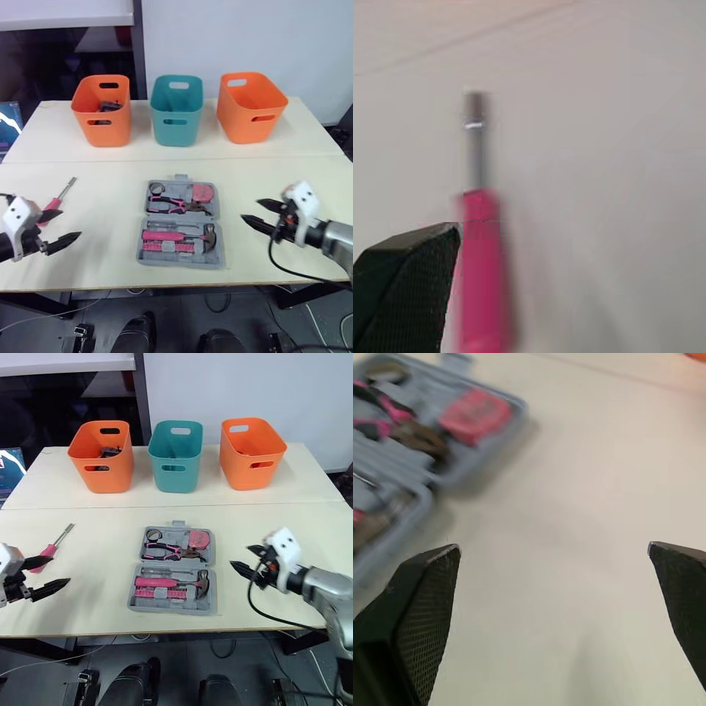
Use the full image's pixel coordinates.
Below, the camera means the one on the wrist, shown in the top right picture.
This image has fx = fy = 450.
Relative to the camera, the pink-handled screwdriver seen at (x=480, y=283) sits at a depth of one hundred eighty-two millimetres.
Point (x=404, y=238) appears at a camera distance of eighty-six millimetres.
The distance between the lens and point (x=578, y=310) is one hundred eighty-eight millimetres.
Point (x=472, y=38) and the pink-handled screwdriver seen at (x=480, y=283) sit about two hundred thirteen millimetres from each other.
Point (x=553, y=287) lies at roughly one hundred ninety-seven millimetres from the camera.
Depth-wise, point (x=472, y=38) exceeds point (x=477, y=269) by one hundred fifty-one millimetres.
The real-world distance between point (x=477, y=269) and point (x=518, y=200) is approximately fifty-two millimetres.
